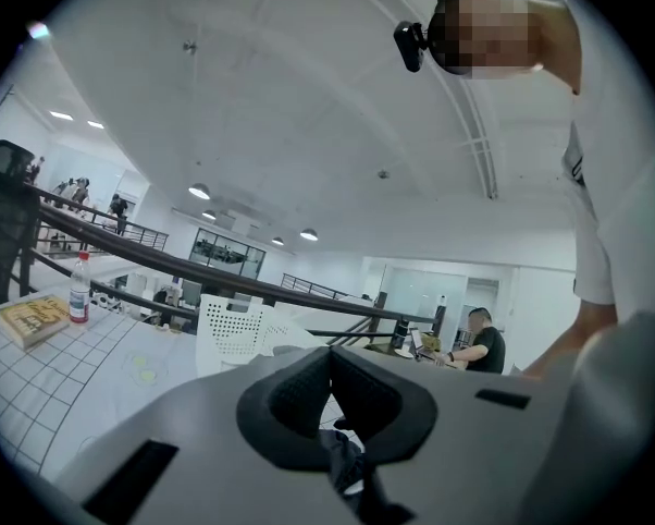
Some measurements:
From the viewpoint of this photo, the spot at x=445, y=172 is 2.357 metres away.
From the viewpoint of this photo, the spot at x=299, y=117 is 2.143 metres away.
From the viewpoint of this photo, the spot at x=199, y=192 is 2.846 metres away.
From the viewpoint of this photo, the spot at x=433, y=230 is 3.015 metres away.
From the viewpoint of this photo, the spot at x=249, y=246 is 5.929 metres away.
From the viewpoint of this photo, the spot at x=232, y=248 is 5.835 metres away.
